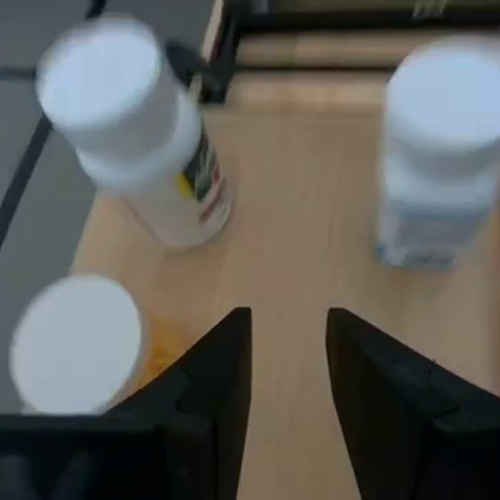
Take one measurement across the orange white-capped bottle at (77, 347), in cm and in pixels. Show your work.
Real size ≈ 4.3 cm
Endpoints: (17, 388), (138, 307)
Size in the image = √((138 - 17)² + (388 - 307)²) = 146 px
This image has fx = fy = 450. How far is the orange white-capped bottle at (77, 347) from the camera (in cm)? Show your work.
Depth = focal length × real size / size in the image = 450 × 4.3 / 146 = 13.3 cm
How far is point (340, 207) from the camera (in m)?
0.21
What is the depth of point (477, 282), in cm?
18.8
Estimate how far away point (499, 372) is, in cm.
30.6
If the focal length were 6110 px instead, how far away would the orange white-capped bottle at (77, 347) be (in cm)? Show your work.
Depth = focal length × real size / size in the image = 6110 × 4.3 / 146 = 180.0 cm
